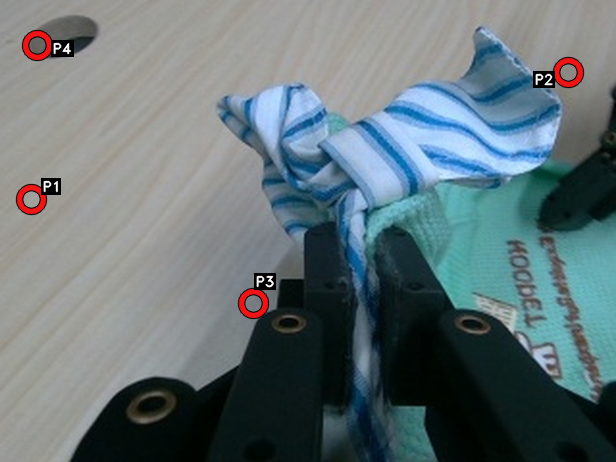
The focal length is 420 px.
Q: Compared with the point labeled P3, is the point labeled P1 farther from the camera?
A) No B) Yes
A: B)
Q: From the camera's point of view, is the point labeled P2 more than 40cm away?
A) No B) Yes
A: A)
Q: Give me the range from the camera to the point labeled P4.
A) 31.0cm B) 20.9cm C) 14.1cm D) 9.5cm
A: A)
